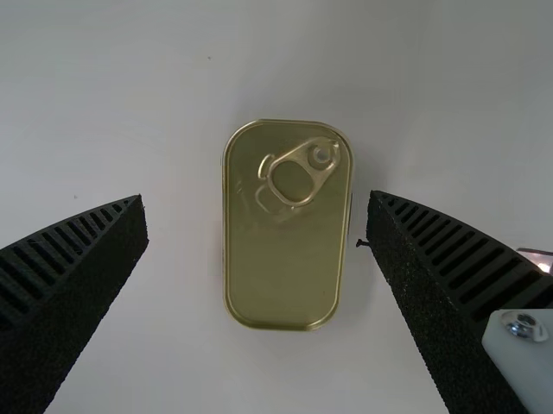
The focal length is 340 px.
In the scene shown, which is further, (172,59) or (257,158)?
(172,59)

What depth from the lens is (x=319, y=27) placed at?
0.601 feet

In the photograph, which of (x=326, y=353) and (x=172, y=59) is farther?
(x=326, y=353)

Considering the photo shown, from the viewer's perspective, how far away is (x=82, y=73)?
18.9 centimetres

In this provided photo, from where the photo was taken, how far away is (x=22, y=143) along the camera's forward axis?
0.20 metres

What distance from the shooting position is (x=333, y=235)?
6.34 inches

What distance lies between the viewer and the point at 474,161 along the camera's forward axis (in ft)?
0.66

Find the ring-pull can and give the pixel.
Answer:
(282, 259)

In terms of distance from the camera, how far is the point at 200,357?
0.24 meters

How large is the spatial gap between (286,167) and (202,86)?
7.9 centimetres

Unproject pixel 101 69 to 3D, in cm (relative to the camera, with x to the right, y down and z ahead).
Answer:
(-9.9, -7.7, 18.9)

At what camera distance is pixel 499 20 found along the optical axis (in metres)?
0.18

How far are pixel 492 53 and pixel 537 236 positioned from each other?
118mm

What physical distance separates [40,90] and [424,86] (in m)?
0.22

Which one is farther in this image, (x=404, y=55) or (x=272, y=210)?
(x=404, y=55)

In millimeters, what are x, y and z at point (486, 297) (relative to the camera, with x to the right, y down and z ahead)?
(43, 19, 70)

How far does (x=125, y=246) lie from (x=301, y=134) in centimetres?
8.3

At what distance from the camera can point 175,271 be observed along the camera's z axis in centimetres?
22.0
